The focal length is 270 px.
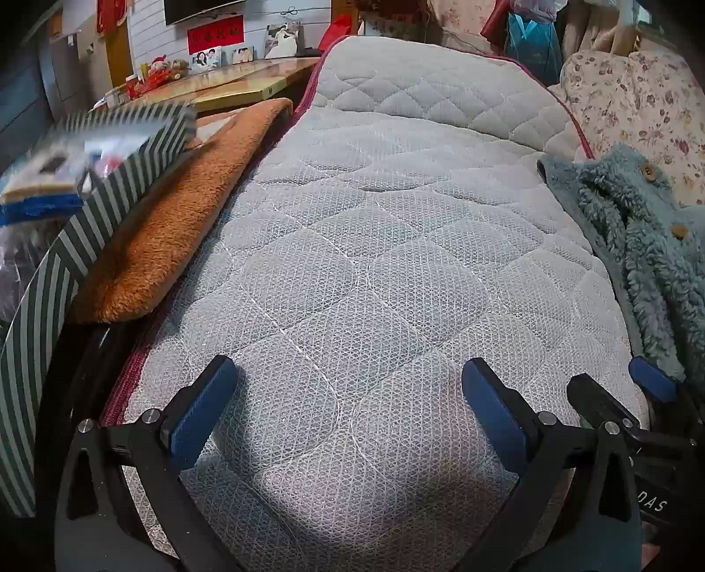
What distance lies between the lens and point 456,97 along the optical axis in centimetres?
33.2

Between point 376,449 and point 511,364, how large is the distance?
0.076 metres

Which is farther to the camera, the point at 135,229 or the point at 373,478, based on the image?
the point at 135,229

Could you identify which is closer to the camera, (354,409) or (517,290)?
(354,409)

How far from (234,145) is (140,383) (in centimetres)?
21.3

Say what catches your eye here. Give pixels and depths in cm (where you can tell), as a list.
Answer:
- orange plush blanket [176, 211]: 14.9 cm
- green-and-white striped cardboard box [113, 178]

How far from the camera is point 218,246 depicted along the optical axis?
0.160 meters

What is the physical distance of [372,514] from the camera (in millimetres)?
73

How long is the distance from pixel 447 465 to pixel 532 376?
62 millimetres

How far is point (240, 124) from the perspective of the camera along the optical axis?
0.238 m

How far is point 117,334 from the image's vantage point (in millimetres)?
112

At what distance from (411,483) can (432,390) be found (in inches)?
1.60

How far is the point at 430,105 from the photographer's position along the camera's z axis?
1.110 ft

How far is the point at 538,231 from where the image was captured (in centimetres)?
18.9

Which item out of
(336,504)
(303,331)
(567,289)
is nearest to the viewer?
(336,504)

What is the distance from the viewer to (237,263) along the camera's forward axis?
0.492ft

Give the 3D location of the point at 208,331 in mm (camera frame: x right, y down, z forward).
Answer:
(-70, 21, 122)

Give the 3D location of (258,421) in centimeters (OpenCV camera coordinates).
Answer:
(-3.6, 5.3, 9.6)
